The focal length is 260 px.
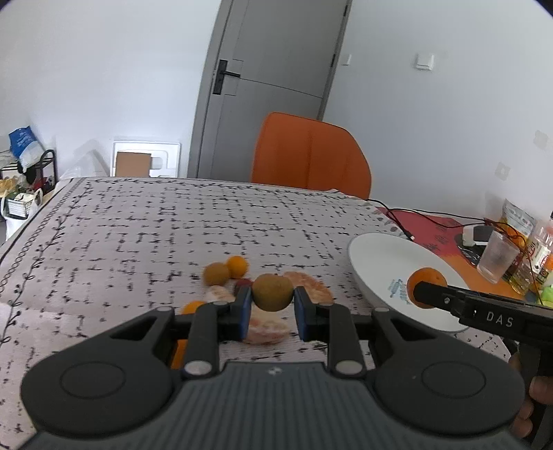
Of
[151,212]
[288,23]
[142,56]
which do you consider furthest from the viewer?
[288,23]

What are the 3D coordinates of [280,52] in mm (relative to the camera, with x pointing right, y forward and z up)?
(40, 1404, 1177)

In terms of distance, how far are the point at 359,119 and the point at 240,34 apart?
0.931 meters

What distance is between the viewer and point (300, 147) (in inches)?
32.43

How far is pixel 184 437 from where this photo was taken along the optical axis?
35mm

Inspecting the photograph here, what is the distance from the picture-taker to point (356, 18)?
49.63 inches

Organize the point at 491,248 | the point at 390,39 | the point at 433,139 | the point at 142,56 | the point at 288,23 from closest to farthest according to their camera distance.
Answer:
1. the point at 491,248
2. the point at 433,139
3. the point at 390,39
4. the point at 142,56
5. the point at 288,23

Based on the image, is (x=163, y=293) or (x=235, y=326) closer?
(x=235, y=326)

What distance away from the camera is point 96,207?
0.329 m

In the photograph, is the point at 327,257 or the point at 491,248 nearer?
the point at 327,257

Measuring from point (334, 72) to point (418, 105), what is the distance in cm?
86.1

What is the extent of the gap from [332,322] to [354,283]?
24.7 cm

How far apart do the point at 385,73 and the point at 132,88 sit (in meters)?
1.497

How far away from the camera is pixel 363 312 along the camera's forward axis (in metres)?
0.271

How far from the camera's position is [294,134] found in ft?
2.629

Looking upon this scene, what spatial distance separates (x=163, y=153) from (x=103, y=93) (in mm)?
610

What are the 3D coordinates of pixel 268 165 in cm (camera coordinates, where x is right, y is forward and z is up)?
(-1.9, 72.9, 18.9)

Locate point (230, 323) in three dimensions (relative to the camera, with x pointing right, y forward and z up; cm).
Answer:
(-1.7, 9.4, -3.5)

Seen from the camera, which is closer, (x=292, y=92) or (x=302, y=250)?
(x=302, y=250)

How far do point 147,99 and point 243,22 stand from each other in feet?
2.556

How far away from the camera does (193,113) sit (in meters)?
1.462

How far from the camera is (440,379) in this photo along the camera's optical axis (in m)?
0.047

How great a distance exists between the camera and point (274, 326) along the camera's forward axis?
21.5 centimetres
